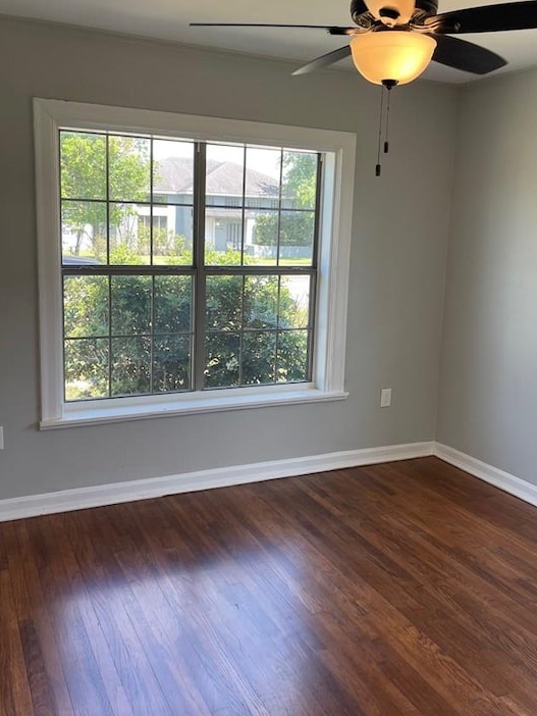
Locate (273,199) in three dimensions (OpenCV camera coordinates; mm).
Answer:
(30, -936, 3622)

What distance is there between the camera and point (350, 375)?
3925mm

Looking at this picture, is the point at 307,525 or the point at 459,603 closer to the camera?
the point at 459,603

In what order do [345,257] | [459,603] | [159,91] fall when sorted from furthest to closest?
[345,257] → [159,91] → [459,603]

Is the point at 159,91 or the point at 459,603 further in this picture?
the point at 159,91

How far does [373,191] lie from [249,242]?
840 millimetres

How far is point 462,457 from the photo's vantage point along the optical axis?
4.10 metres

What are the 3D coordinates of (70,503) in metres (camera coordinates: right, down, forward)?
(-1.04, 0.76, 3.28)

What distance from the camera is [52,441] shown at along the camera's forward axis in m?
3.20

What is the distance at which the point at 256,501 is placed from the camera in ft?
11.4

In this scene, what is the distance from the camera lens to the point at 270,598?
2.59 m

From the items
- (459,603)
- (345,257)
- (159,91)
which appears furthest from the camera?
(345,257)

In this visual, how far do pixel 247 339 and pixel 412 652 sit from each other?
194 cm

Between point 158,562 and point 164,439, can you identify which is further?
point 164,439

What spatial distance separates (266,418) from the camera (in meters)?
3.73

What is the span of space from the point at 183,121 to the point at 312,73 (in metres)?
0.83

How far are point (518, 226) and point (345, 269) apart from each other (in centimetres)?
101

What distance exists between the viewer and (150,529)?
311cm

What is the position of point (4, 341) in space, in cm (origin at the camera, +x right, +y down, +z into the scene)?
(-129, -8, 300)

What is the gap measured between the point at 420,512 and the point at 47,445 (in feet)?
6.59

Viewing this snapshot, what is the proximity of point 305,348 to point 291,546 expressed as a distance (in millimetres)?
1324

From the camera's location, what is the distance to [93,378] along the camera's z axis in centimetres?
337

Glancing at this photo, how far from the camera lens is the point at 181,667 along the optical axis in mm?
2179
